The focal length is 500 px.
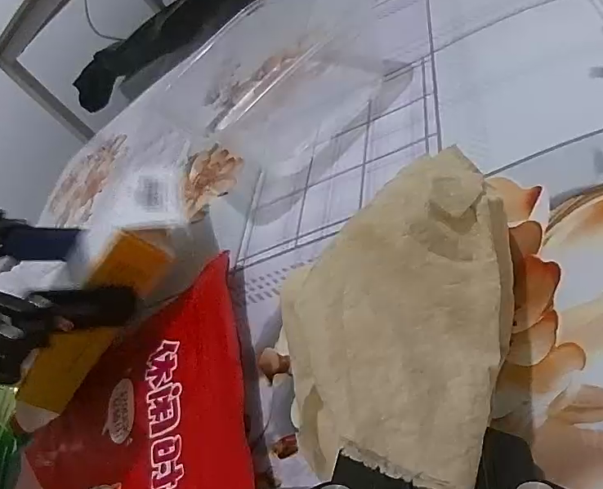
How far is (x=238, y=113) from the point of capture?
0.333 meters

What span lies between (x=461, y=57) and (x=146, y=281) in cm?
17.2

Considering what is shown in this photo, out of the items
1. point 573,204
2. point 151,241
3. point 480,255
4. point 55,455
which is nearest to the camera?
point 480,255

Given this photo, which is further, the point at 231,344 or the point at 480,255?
the point at 231,344

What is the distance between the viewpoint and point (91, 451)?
0.223 metres

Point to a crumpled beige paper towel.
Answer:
[401, 328]

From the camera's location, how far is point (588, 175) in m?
0.132

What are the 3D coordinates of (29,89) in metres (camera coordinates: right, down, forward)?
(-0.720, -0.390, 1.113)

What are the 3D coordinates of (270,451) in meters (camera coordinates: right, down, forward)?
(-0.012, 0.066, 0.154)

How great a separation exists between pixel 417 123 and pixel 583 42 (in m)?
0.077

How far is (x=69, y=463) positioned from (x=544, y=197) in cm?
25.7

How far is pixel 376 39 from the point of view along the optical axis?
27.4cm

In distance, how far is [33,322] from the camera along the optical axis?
17.9 cm

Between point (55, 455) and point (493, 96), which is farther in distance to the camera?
point (55, 455)

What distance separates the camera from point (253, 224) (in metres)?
0.236

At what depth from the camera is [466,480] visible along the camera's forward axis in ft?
0.237

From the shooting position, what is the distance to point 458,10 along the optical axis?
239 millimetres

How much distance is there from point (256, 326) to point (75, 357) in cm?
9.8
